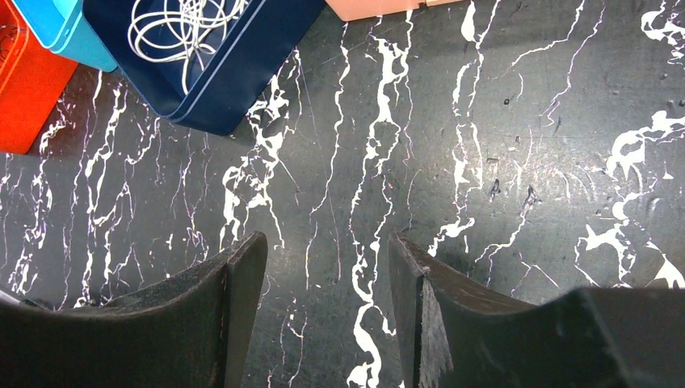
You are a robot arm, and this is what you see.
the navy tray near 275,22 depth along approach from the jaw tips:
7.4 in
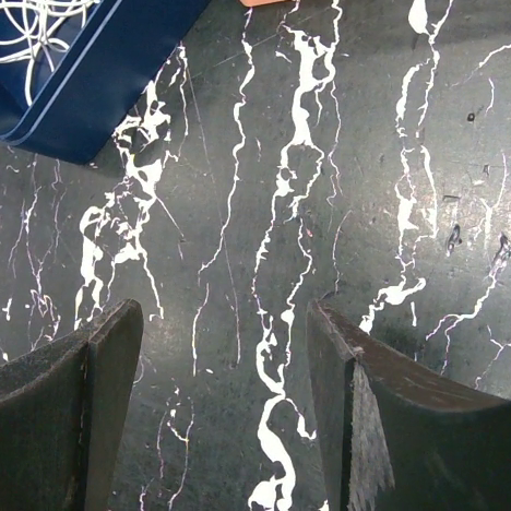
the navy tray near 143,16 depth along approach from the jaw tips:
7.2 in
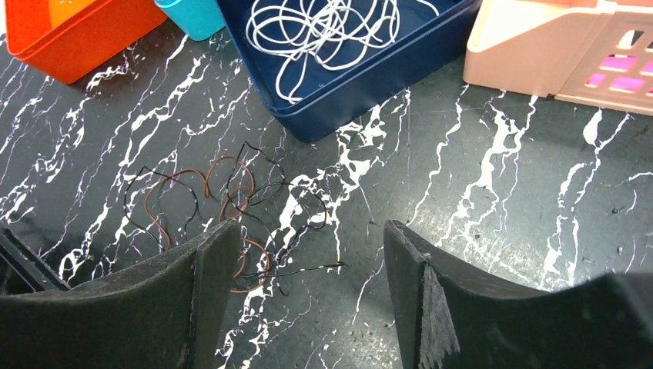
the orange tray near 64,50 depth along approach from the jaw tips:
11.5 in
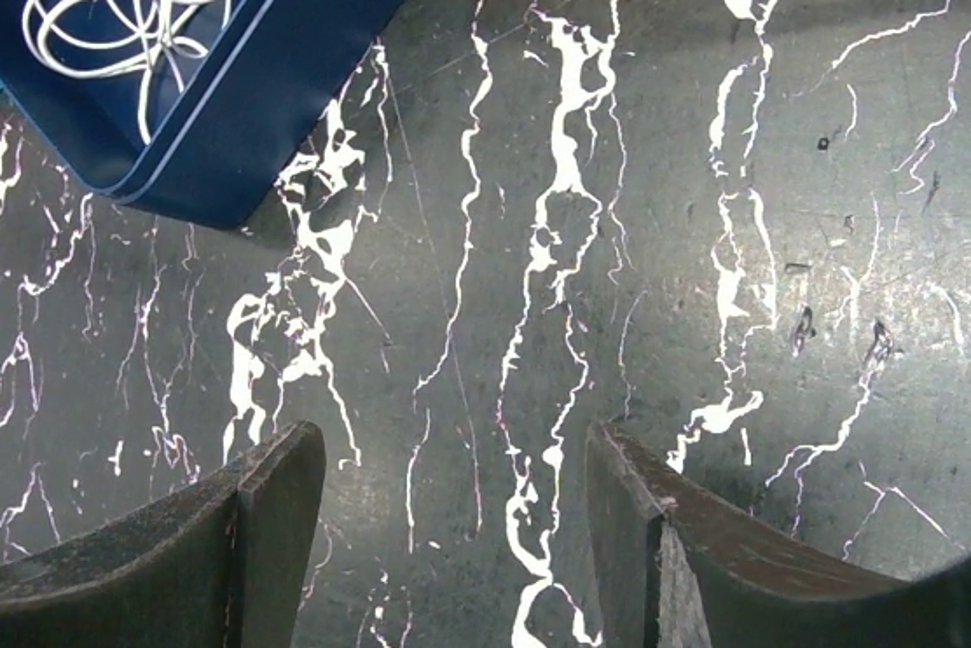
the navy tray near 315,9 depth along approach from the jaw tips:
7.3 in
